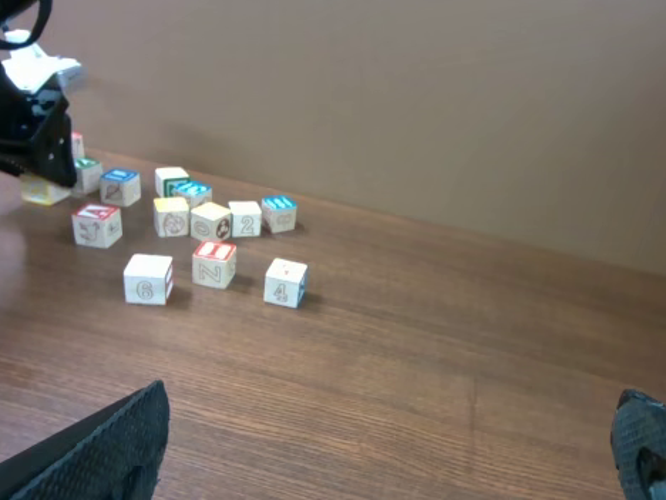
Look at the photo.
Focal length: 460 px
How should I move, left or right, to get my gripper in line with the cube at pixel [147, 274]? Left.
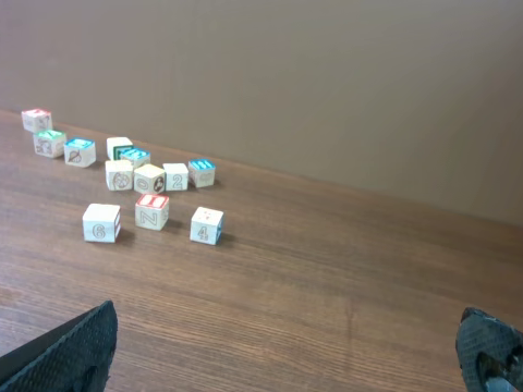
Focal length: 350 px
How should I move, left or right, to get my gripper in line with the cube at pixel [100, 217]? Left.
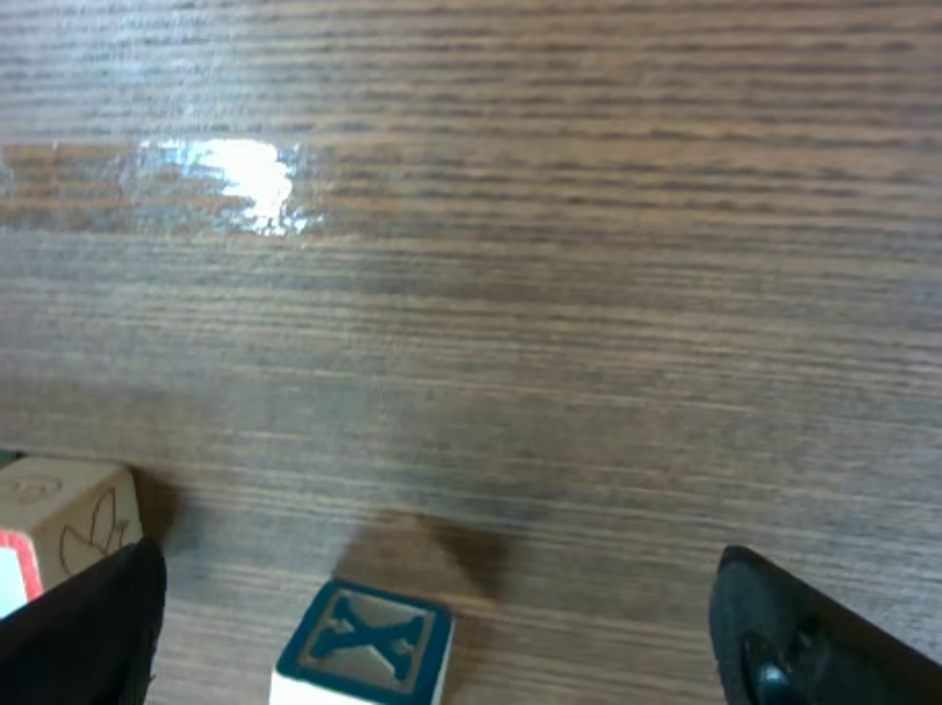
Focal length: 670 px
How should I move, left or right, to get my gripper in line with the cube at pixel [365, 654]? Left.
